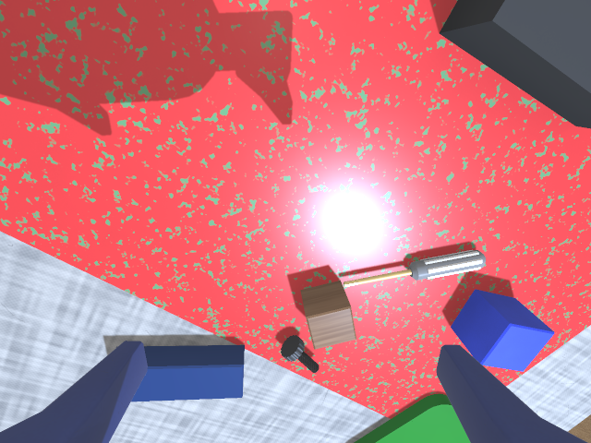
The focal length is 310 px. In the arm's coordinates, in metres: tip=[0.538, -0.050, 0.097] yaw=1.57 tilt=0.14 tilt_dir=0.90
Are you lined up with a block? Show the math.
Block: at (192, 373)
Going straight down, the gripper lands at: (275, 213)
Gap right in the image ≈ -0.064 m
Gap up in the image ≈ -0.118 m
Image right, in the arm's axes = (cos(yaw), sin(yaw)) = (cos(1.57), sin(1.57)) = (0.001, 1.000)
Image up, in the arm's axes = (-sin(yaw), cos(yaw)) = (-1.000, 0.001)
Move = gap right × image right + gap up × image up = -0.064 × (0.001, 1.000) + (-0.118) × (-1.000, 0.001) = (0.118, -0.064) m
Target = tip + move = (0.538, -0.050) + (0.118, -0.064) = (0.656, -0.114) m
Length of the move = √(0.118² + (-0.064)²) = 0.134 m
Lined up (within 0.02 m)? 0.134 ≥ 0.02, so no
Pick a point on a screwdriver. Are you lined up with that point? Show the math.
Screwdriver: at (432, 268)
Going straight down, the gripper lands at: (275, 213)
Gap right in the image ≈ 0.112 m
Gap up in the image ≈ -0.042 m
Image right, in the arm's axes = (cos(yaw), sin(yaw)) = (cos(1.57), sin(1.57)) = (0.001, 1.000)
Image up, in the arm's axes = (-sin(yaw), cos(yaw)) = (-1.000, 0.001)
Move = gap right × image right + gap up × image up = 0.112 × (0.001, 1.000) + (-0.042) × (-1.000, 0.001) = (0.042, 0.112) m
Target = tip + move = (0.538, -0.050) + (0.042, 0.112) = (0.580, 0.062) m
Length of the move = √(0.042² + 0.112²) = 0.120 m
Lined up (within 0.02 m)? 0.120 ≥ 0.02, so no
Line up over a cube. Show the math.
Cube: at (328, 315)
Going straight down, the gripper lands at: (275, 213)
Gap right in the image ≈ 0.033 m
Gap up in the image ≈ -0.062 m
Image right, in the arm's axes = (cos(yaw), sin(yaw)) = (cos(1.57), sin(1.57)) = (0.001, 1.000)
Image up, in the arm's axes = (-sin(yaw), cos(yaw)) = (-1.000, 0.001)
Move = gap right × image right + gap up × image up = 0.033 × (0.001, 1.000) + (-0.062) × (-1.000, 0.001) = (0.062, 0.033) m
Target = tip + move = (0.538, -0.050) + (0.062, 0.033) = (0.600, -0.017) m
Length of the move = √(0.062² + 0.033²) = 0.070 m
Lined up before moving (within 0.02 m)? 0.070 ≥ 0.02, so no
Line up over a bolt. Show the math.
Bolt: at (295, 351)
Going straight down, the gripper lands at: (275, 213)
Gap right in the image ≈ 0.013 m
Gap up in the image ≈ -0.107 m
Image right, in the arm's axes = (cos(yaw), sin(yaw)) = (cos(1.57), sin(1.57)) = (0.001, 1.000)
Image up, in the arm's axes = (-sin(yaw), cos(yaw)) = (-1.000, 0.001)
Move = gap right × image right + gap up × image up = 0.013 × (0.001, 1.000) + (-0.107) × (-1.000, 0.001) = (0.107, 0.013) m
Target = tip + move = (0.538, -0.050) + (0.107, 0.013) = (0.645, -0.037) m
Length of the move = √(0.107² + 0.013²) = 0.108 m
Lined up before moving (within 0.02 m)? 0.108 ≥ 0.02, so no
